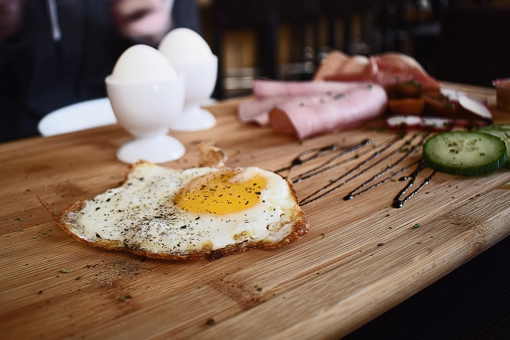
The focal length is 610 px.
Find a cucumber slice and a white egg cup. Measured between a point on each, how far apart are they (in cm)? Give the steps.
Cucumber slice: at (465, 152), depth ≈ 35.3 cm
White egg cup: at (148, 118), depth ≈ 36.2 cm
Gap in the image plane ≈ 18.7 cm
Depth gap = 36.2 − 35.3 = 0.9 cm
Distance = √(gap in the image plane² + depth gap²) = √(18.7² + 0.9²) = 18.7 cm
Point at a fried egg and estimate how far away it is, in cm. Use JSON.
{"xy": [189, 213], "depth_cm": 29.9}
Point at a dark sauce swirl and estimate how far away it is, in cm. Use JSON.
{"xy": [362, 168], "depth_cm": 36.2}
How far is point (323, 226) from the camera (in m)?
0.299
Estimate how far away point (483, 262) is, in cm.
32.0
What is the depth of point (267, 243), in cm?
28.2
